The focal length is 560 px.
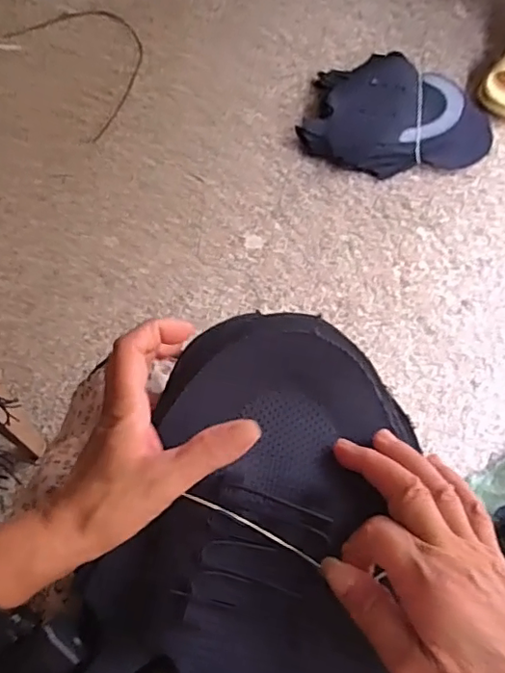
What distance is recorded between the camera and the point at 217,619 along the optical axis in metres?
0.283

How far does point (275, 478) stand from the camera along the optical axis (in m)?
0.326

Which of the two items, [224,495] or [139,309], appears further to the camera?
[139,309]

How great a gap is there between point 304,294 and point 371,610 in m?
0.754

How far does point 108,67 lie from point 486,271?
0.819m

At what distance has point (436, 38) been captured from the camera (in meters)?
1.309

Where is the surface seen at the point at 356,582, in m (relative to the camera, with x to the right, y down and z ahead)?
(0.052, 0.131, 0.286)

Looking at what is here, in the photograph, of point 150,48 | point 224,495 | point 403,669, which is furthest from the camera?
point 150,48

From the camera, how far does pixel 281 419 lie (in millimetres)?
349

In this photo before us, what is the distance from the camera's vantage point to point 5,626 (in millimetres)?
264

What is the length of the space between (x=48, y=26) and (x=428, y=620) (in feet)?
4.575

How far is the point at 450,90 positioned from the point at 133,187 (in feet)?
1.834

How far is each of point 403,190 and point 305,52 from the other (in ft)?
1.229

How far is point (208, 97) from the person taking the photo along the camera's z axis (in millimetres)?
1208

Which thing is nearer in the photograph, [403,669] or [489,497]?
[403,669]

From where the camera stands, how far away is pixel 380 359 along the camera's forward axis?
0.953m

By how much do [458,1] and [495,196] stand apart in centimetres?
47.0

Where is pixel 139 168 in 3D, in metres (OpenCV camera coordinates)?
(-0.226, -0.292, 1.116)

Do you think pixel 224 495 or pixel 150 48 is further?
pixel 150 48

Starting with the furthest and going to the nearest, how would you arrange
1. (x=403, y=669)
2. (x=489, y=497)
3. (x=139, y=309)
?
(x=139, y=309), (x=489, y=497), (x=403, y=669)

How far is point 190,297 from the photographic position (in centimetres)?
99.3

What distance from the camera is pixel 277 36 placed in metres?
1.300

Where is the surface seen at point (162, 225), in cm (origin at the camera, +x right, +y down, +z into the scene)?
(-17.4, -18.1, 106.0)
